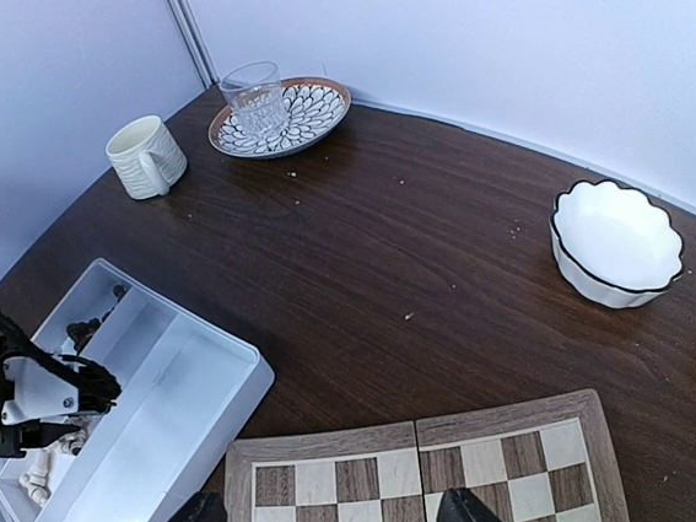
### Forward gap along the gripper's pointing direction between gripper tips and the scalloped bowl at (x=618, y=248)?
~0.269 m

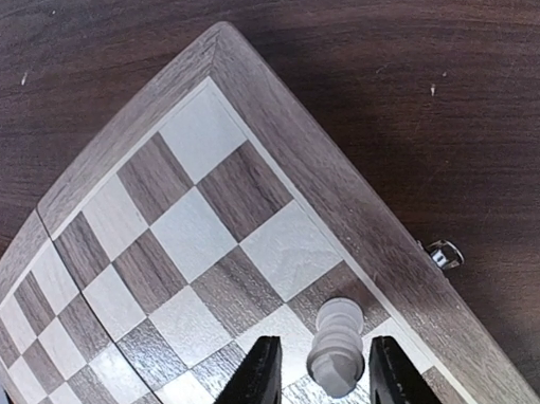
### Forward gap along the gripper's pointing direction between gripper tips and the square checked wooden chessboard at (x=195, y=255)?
~0.051 m

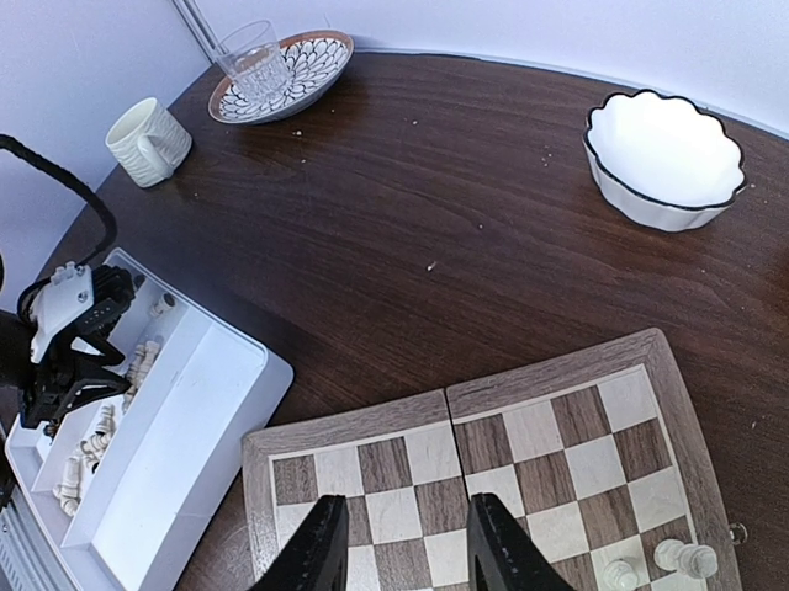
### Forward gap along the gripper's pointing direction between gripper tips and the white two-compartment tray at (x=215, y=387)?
~0.189 m

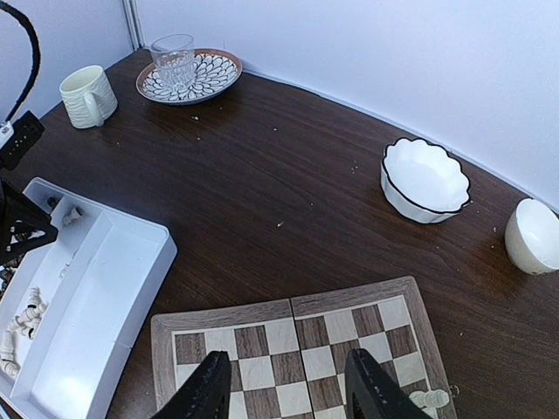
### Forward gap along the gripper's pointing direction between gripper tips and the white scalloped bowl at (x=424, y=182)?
~0.331 m

